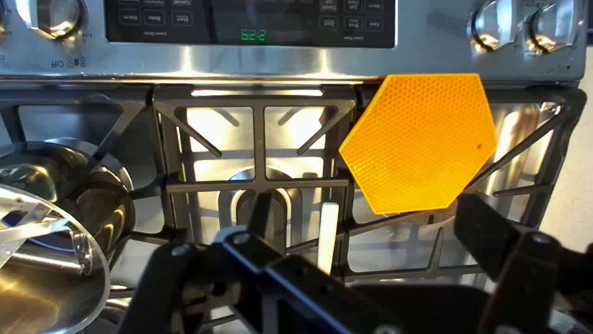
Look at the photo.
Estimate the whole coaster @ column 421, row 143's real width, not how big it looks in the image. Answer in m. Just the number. 0.183
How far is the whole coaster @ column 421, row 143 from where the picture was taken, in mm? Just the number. 382
